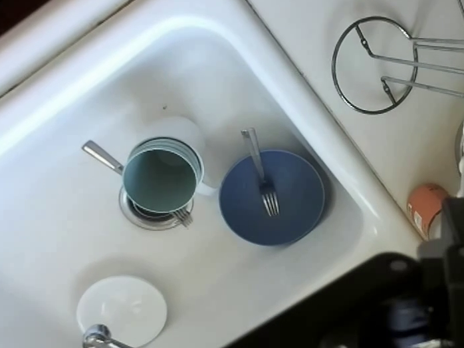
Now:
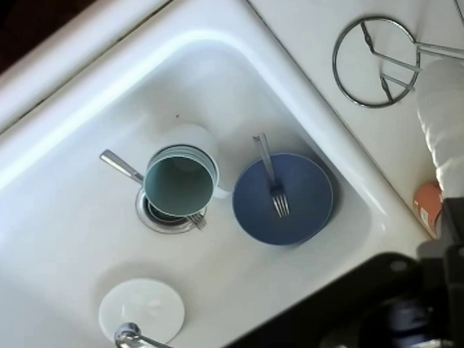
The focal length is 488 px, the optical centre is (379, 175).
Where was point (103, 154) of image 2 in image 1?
[86, 144]
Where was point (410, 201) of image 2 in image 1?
[404, 204]
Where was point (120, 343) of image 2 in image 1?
[88, 346]
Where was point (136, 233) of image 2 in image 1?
[119, 228]
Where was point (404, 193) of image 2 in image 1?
[398, 196]
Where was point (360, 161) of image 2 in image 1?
[353, 160]
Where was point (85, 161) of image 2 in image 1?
[65, 151]
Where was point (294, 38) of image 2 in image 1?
[285, 29]
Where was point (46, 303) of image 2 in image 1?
[22, 298]
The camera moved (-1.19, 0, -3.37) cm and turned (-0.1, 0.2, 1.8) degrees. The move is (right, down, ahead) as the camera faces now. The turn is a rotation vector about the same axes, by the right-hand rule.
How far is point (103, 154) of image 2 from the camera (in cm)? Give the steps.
Same point in image 1: (86, 144)
Lens distortion: small
Corrected for the turn = (86, 144) rotated by (0.1, -0.2, -1.8) degrees = (83, 152)
Parallax in x = 83 - 103 = -20 px
Pixels from centre = 83 - 379 = -296 px
Depth = (focal length × move right - pixels from centre × move ahead) / parallax = (488 × (-1.19) - (-296) × (-3.37)) / (-20) = (-580.72 - 997.52) / (-20) = -1578.24 / (-20) = 78.9 cm
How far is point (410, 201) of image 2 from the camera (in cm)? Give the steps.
Same point in image 1: (404, 204)
Lens distortion: small
Corrected for the turn = (404, 204) rotated by (0.1, -0.2, -1.8) degrees = (403, 202)
Parallax in x = 403 - 410 = -7 px, too small to triangulate
Depth by eye ≈ 77.7 cm
